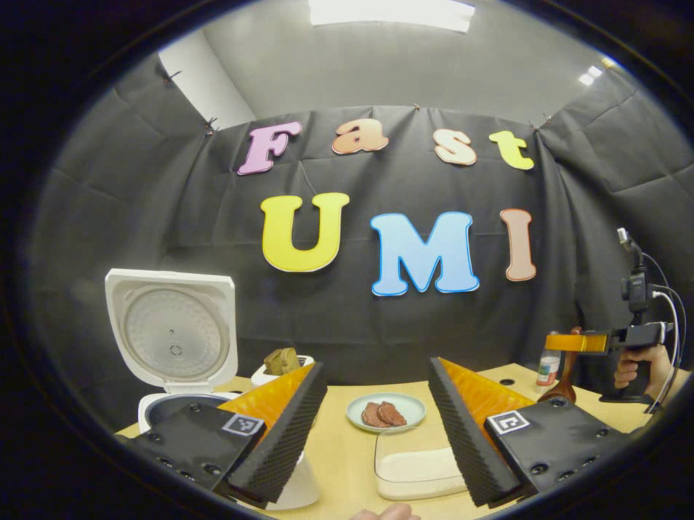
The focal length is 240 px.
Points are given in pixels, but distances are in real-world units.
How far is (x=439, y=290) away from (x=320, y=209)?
0.556 meters

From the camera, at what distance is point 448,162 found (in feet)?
2.781

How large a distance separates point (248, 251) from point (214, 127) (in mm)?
1088

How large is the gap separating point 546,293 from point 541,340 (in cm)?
20.9

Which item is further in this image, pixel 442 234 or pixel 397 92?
pixel 397 92

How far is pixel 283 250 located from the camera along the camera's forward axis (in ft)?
2.783

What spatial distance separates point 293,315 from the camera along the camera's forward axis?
0.810 metres

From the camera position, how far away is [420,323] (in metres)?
0.759

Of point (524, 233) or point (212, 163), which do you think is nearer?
point (524, 233)

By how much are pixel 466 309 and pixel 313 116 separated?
1.245 meters

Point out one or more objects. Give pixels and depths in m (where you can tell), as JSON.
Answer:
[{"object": "plate", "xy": [386, 413], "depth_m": 0.503}, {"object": "rice cooker", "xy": [173, 340]}]

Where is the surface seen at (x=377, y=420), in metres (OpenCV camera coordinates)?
(0.068, 0.494, 0.485)

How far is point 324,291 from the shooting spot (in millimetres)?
813

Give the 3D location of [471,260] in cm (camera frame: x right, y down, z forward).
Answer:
(45.3, 0.0, 76.3)

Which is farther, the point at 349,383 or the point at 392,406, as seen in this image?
the point at 349,383

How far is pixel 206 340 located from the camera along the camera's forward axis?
357 millimetres

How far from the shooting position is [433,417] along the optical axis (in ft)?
1.537

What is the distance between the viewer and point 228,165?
3.145 feet
